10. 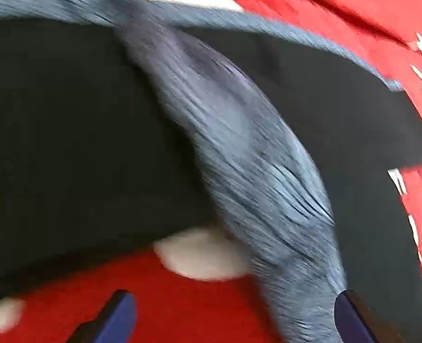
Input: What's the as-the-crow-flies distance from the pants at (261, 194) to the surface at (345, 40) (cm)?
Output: 27.3 cm
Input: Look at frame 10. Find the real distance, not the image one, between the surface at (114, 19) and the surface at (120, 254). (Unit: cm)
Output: 15.7 cm
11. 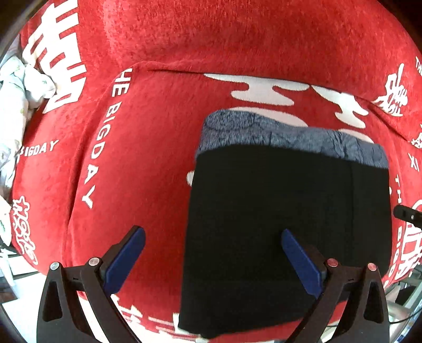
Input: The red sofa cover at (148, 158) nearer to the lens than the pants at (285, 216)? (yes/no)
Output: no
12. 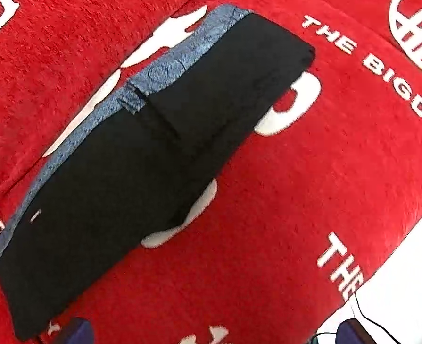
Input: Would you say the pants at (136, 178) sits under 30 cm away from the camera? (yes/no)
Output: no
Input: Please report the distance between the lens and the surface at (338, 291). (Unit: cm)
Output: 32.5 cm
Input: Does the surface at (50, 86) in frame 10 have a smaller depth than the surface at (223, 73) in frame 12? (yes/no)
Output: yes
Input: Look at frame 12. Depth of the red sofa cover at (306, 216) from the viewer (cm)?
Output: 33.2 cm
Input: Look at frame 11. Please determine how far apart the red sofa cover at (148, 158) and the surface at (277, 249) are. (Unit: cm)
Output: 18.2 cm
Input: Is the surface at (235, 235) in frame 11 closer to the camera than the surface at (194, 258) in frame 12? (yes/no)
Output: yes
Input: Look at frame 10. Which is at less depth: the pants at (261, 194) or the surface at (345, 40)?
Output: the pants at (261, 194)
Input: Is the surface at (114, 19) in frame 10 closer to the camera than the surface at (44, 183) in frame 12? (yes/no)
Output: yes
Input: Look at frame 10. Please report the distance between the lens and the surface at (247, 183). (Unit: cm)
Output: 15.5 cm
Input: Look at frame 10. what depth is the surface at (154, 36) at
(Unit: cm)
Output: 17.1 cm
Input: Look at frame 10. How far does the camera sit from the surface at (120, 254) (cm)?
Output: 13.9 cm
